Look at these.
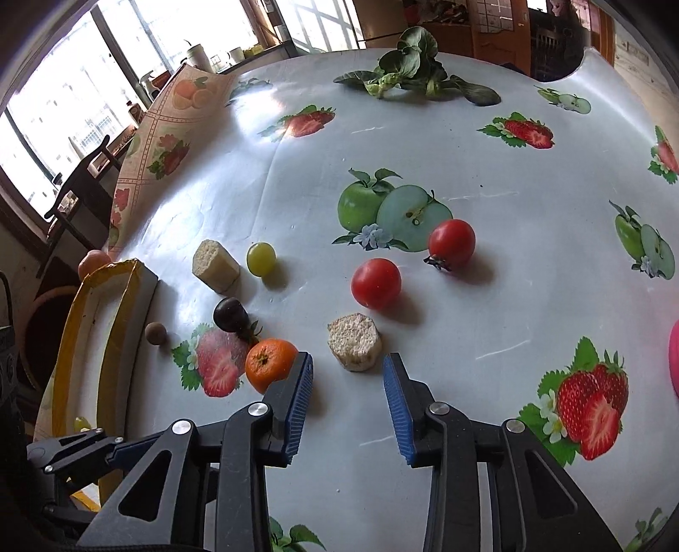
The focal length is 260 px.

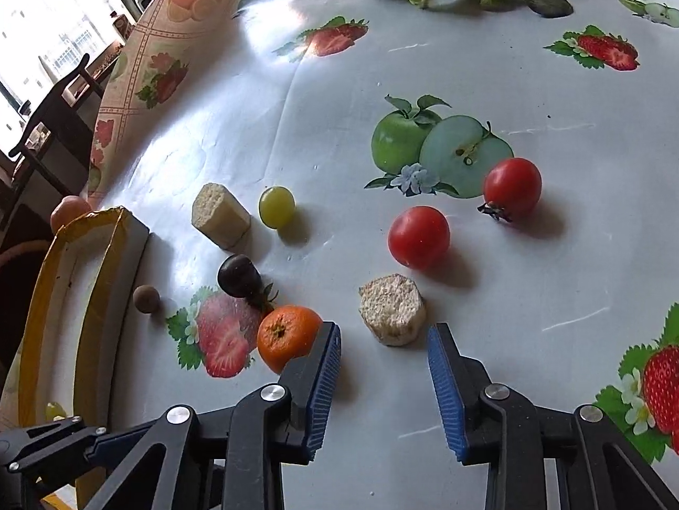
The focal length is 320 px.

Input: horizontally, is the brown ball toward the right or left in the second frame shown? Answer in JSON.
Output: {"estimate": "left"}
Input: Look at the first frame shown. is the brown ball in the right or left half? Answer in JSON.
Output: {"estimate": "left"}
